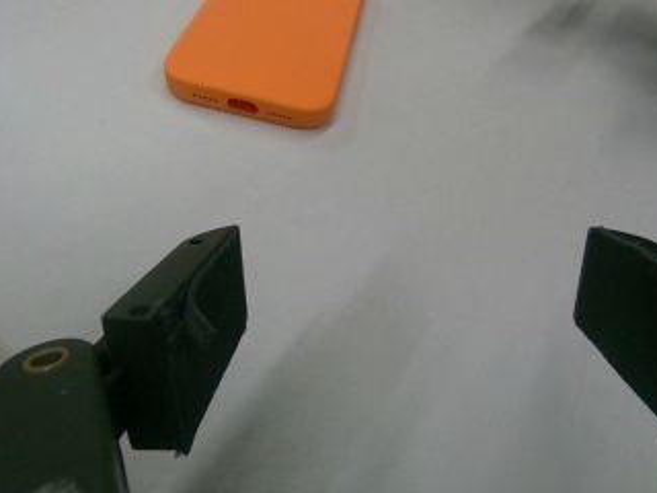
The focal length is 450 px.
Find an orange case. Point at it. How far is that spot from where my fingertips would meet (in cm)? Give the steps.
Where the fingertips would meet: at (405, 272), depth: about 11.2 cm
Orange case: at (257, 56), depth: about 20.2 cm
Forward = object depth - fingertip depth = 20.2 - 11.2 = 9.0 cm
Right of the fingertips: about -5.9 cm
Down from the fingertips: about -9.3 cm
Total distance = sqrt(forward^2 + right^2 + down^2) = sqrt(9.0^2 + (-5.9)^2 + (-9.3)^2) = 14.2 cm
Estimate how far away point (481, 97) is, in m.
0.240
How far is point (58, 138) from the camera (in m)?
0.169
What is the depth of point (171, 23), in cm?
22.4
